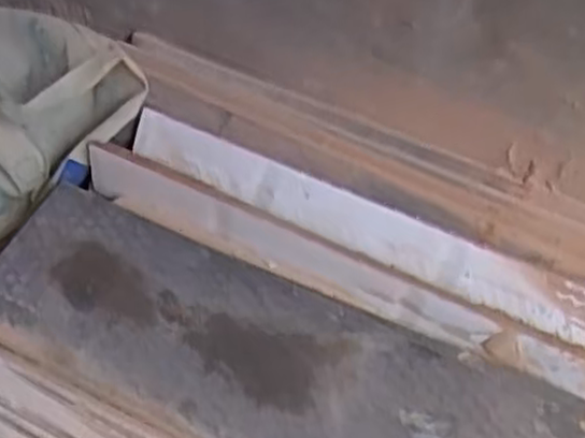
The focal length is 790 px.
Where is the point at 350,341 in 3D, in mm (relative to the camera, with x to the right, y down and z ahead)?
(36, 79, 505)

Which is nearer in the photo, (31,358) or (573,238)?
(31,358)

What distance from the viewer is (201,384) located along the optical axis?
1.557 ft

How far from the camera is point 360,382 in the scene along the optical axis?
0.487 meters

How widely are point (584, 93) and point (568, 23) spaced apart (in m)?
0.053

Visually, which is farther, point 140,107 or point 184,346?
point 140,107

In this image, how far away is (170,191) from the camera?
0.570m

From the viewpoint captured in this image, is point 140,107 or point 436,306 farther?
point 140,107

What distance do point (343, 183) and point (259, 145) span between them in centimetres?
6.8

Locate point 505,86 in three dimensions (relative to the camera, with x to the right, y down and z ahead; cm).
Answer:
(13.4, -8.3, 52.3)

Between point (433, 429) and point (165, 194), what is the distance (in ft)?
0.818

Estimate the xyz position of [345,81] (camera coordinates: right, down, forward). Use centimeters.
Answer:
(3.7, -9.8, 58.2)

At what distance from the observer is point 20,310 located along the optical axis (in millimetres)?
490

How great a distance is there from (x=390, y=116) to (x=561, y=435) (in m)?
0.246

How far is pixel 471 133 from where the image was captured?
561 mm

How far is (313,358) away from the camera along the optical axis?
0.495 metres

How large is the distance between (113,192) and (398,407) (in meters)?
0.265

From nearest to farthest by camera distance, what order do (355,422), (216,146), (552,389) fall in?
(355,422) → (552,389) → (216,146)

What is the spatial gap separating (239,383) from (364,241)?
0.153 m

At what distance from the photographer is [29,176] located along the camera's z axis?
0.597 meters

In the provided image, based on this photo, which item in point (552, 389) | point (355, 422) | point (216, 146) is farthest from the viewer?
point (216, 146)

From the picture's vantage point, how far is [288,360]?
49.1cm

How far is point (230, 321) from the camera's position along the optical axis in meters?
0.503
